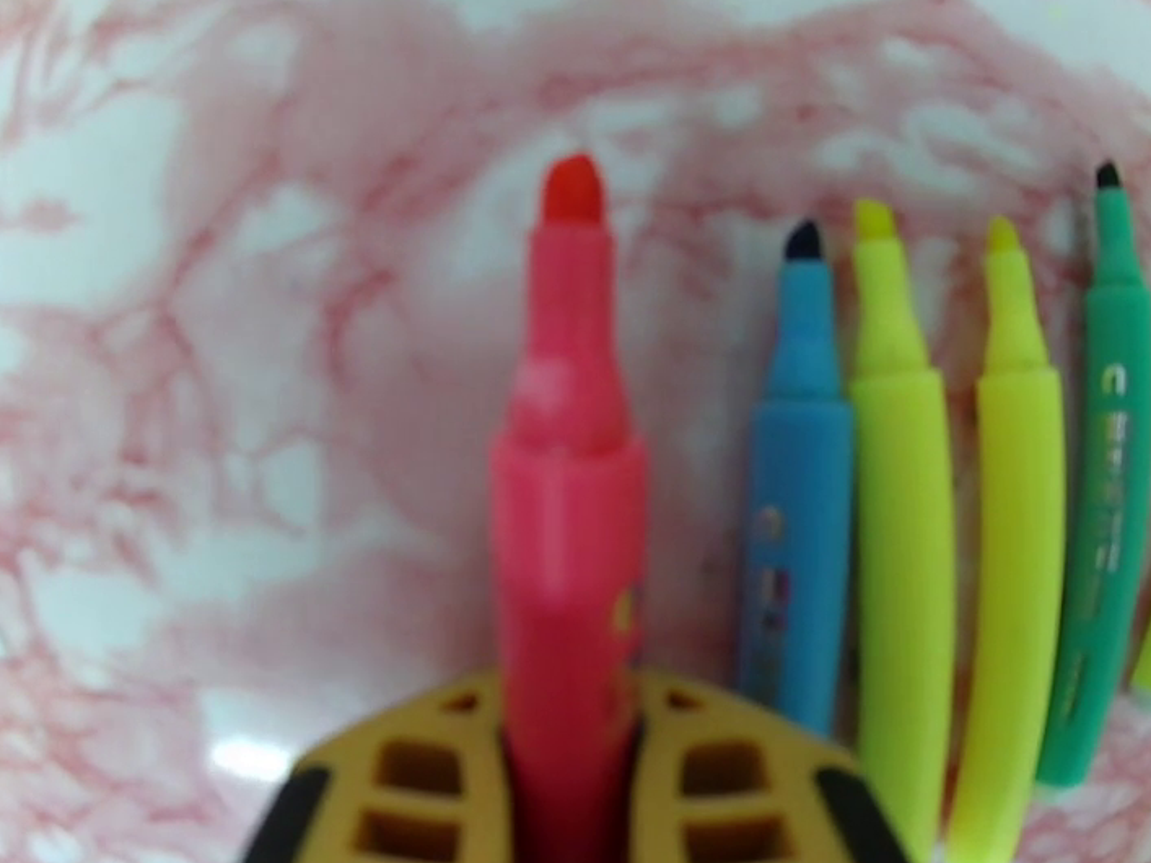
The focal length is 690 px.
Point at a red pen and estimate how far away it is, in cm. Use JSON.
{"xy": [567, 455], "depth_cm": 6.2}
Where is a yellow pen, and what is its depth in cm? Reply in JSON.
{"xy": [1018, 393], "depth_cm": 8.8}
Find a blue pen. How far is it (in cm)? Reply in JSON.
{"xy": [801, 435], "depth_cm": 8.6}
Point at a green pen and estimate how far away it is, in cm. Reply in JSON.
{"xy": [1109, 534], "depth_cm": 8.7}
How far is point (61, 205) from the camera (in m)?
0.102
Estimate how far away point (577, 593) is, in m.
0.062
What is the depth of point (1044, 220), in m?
0.102
